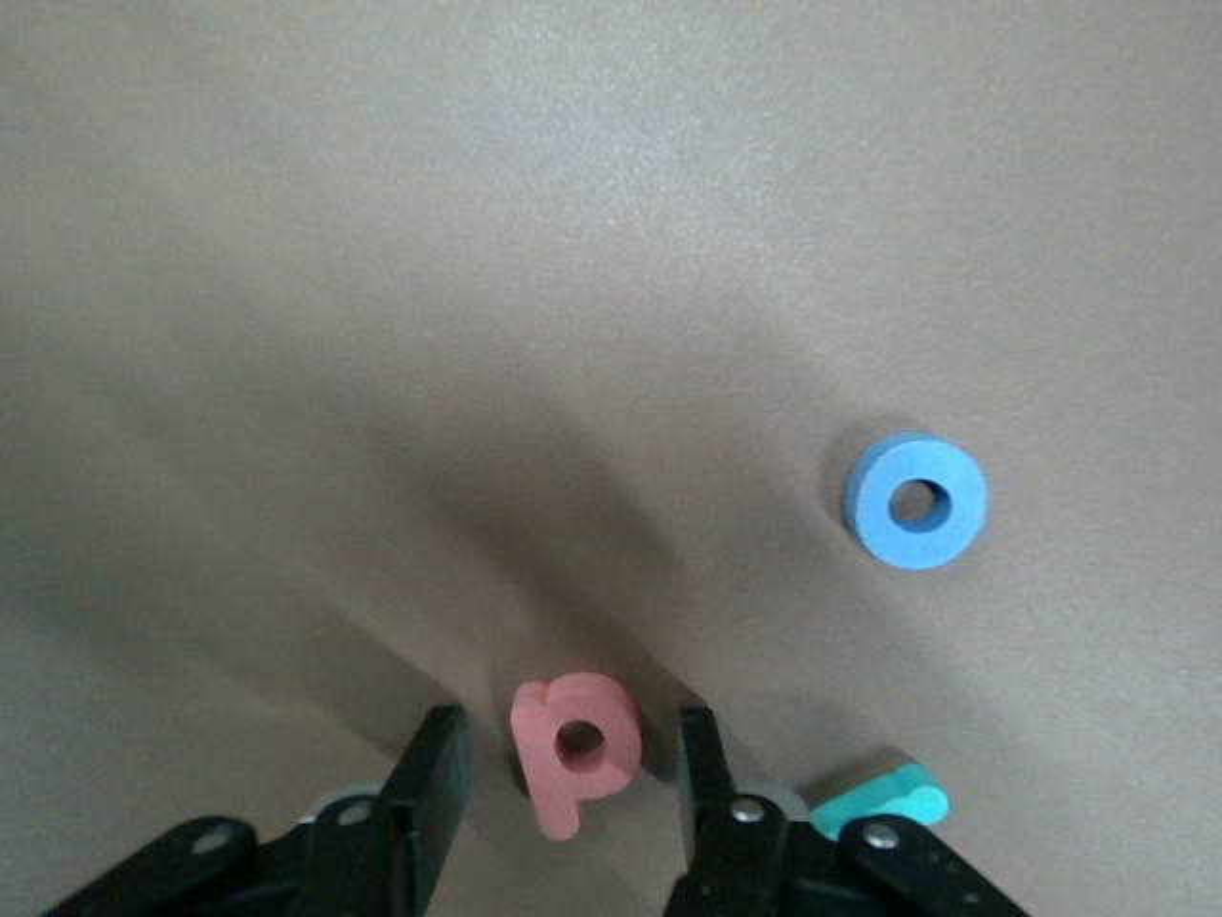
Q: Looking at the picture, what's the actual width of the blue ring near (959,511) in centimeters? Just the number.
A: 2.6
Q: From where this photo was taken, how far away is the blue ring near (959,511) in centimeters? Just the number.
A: 13.9
